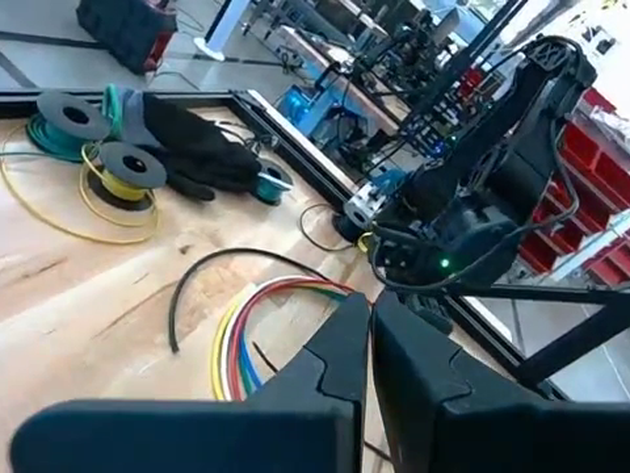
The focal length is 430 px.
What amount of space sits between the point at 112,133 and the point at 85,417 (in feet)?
1.634

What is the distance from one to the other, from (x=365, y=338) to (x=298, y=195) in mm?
652

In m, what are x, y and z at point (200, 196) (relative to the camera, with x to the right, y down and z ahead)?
(-0.140, -0.049, 0.525)

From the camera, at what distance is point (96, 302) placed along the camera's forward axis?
13.50 inches

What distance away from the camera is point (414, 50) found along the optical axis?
3203mm

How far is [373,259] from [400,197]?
10.25 inches

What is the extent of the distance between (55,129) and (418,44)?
327.5 cm

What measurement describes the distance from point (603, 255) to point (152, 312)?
479.9cm

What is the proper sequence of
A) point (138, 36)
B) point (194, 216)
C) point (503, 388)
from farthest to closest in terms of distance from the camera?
point (138, 36), point (194, 216), point (503, 388)

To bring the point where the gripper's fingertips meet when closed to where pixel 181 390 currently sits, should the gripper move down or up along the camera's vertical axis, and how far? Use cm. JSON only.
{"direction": "down", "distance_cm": 10.1}

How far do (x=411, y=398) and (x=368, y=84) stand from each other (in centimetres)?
269.2

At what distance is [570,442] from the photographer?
3.4cm

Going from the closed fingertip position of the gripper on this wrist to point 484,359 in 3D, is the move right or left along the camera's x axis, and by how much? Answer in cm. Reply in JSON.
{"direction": "right", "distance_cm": 27.9}

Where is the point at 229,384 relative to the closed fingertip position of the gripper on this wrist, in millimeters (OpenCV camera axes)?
(-87, 107, 257)

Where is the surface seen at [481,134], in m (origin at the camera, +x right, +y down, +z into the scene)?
(0.254, -0.155, 0.642)

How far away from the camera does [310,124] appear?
275.9 centimetres

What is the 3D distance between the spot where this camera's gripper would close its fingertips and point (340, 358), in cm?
3.9

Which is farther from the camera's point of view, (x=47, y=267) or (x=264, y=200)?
(x=264, y=200)

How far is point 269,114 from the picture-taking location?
34.41 inches

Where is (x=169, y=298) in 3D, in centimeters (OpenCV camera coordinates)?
(-13.3, 5.7, 39.2)

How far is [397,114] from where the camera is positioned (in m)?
2.646

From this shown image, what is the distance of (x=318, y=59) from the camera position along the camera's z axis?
7.772 ft

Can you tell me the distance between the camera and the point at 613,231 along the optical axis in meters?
4.062

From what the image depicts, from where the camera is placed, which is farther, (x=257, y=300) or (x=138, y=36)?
(x=138, y=36)

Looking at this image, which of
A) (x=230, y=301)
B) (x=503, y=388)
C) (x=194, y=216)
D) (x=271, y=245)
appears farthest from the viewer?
(x=271, y=245)

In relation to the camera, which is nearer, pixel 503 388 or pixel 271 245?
pixel 503 388

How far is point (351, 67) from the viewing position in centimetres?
246.9
